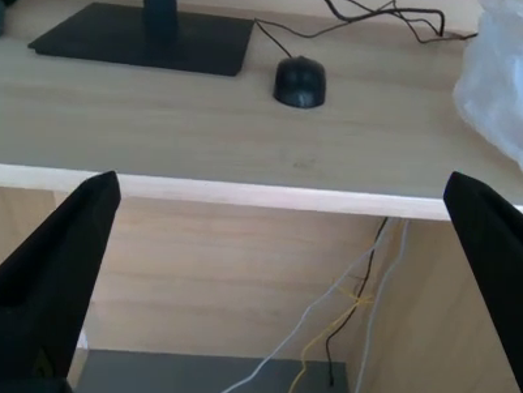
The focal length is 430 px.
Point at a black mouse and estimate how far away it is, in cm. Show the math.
Location: (301, 76)
Opposite edges: (275, 78), (325, 86)
Span in pixels = sqrt((325 - 275)**2 + (86 - 78)**2) = 51 px
True span ~ 4.8 cm
Depth = focal length * true span / span in pixels = 430 * 4.8 / 51 = 40.5 cm
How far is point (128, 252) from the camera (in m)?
0.932
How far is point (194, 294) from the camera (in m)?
1.013
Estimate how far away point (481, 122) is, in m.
0.348
